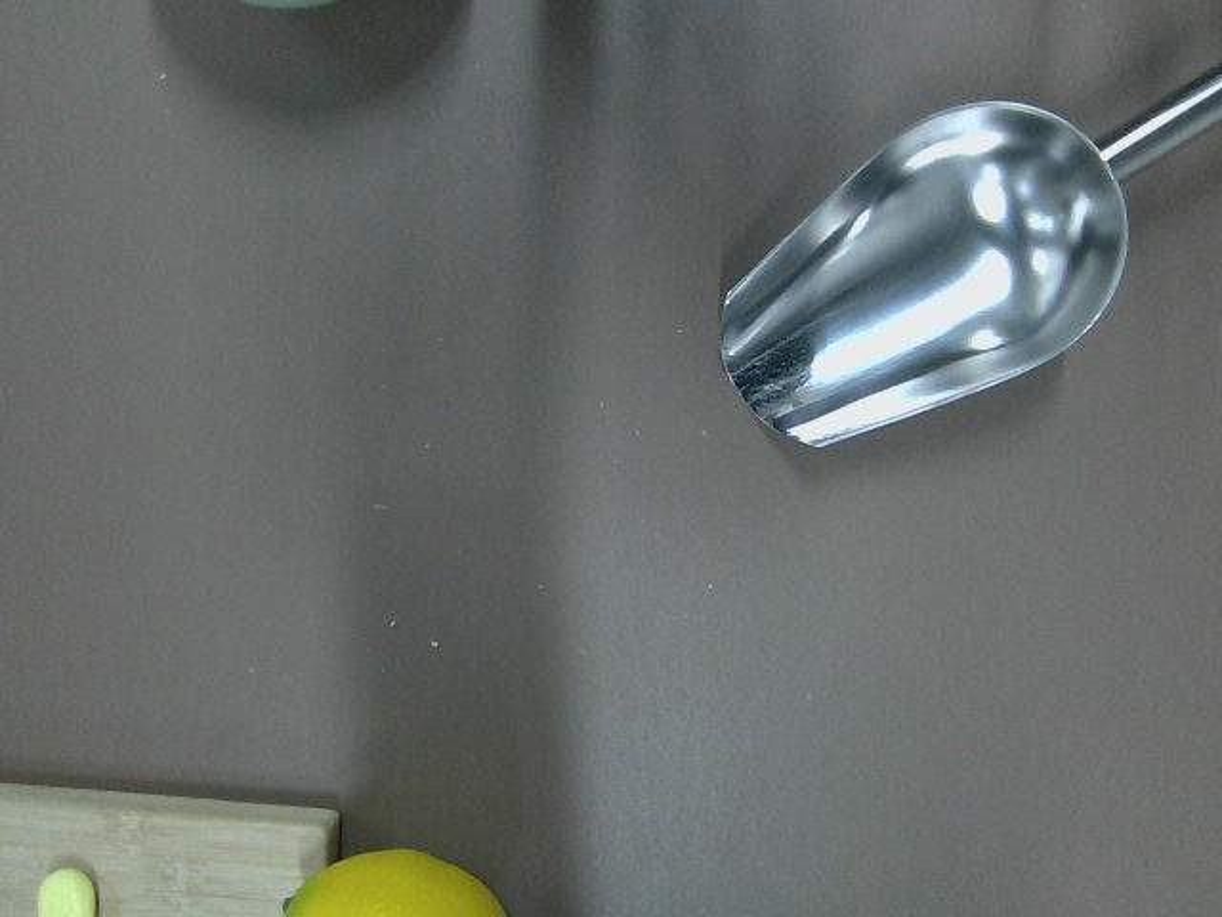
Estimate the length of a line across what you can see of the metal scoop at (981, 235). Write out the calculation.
Actual size ≈ 9.9 cm
Edges: (930, 117), (1036, 364)
Size in the image = sqrt((1036 - 930)^2 + (364 - 117)^2) = 269 px
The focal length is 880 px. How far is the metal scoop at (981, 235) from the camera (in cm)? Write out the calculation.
Distance from the camera = focal length * actual size / size in the image = 880 * 9.9 / 269 = 32.4 cm
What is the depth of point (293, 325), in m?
0.371
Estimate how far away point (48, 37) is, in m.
0.370
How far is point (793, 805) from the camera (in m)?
0.372
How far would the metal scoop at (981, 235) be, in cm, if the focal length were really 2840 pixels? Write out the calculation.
Distance from the camera = focal length * actual size / size in the image = 2840 * 9.9 / 269 = 104.5 cm
